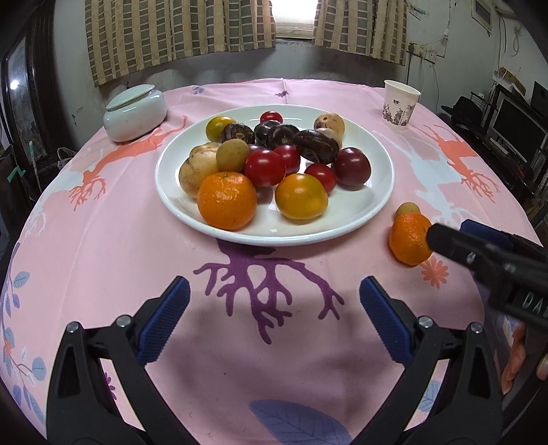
Not the length, the width: how wide is the yellow tomato at (301,196)? 4.2 cm
Along its longest axis, how long is the dark purple fruit at (314,145)? 4.2 cm
For this image, determine the depth of the paper cup. 27.2 cm
How far is it from the paper cup at (400,96) over to the white plate at (351,209)? 26.6 cm
Work out how far the white plate is from the camera's viewpoint. 18.3 cm
